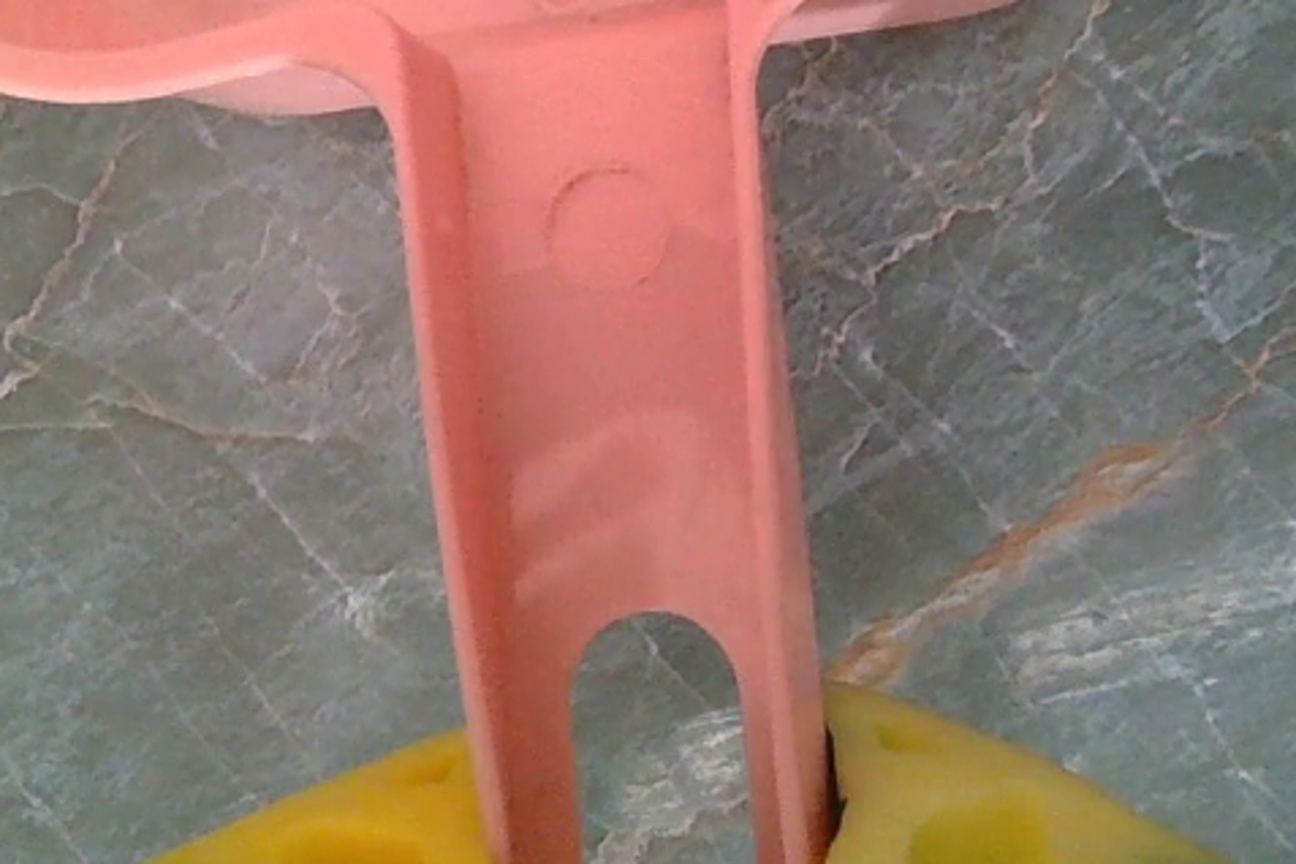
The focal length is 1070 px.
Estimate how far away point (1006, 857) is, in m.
0.069
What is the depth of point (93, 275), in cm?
12.0
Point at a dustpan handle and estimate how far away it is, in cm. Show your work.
Location: (601, 360)
Endpoints: (440, 534), (797, 496)
Size in the image = √((797 − 440)² + (534 − 496)²) = 359 px
True size ≈ 2.5 cm
Distance = focal length × true size ÷ size in the image = 1070 × 2.5 ÷ 359 = 7.5 cm
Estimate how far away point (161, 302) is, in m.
0.120
